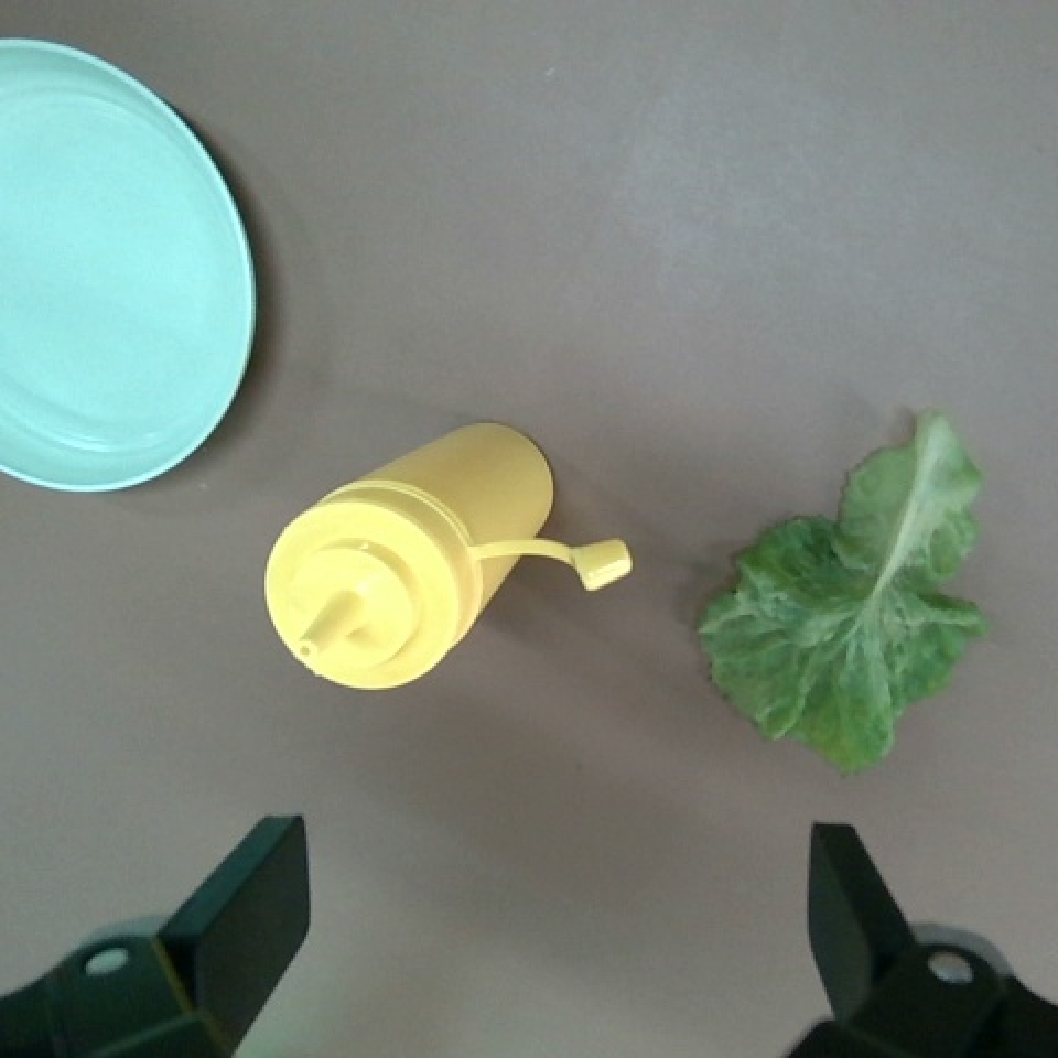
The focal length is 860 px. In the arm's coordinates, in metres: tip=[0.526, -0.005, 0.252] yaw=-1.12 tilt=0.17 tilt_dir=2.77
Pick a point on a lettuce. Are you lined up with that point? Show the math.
Lettuce: pixel (847, 629)
Spot straight below the gripper: (659, 535)
Gap right in the image ~ 0.088 m
Gap up in the image ~ -0.039 m
Image right, in the arm's axes = (cos(yaw), sin(yaw)) = (cos(-1.12), sin(-1.12)) = (0.436, -0.900)
Image up, in the arm's axes = (-sin(yaw), cos(yaw)) = (0.900, 0.436)
Move = gap right * image right + gap up * image up = 0.088 * (0.436, -0.900) + (-0.039) * (0.900, 0.436) = (0.003, -0.096) m
Goal = tip + move = (0.526, -0.005) + (0.003, -0.096) = (0.529, -0.101) m
Distance to move = sqrt(0.003**2 + (-0.096)**2) = 0.096 m
Lined up (within 0.02 m)? 0.096 >= 0.02, so no
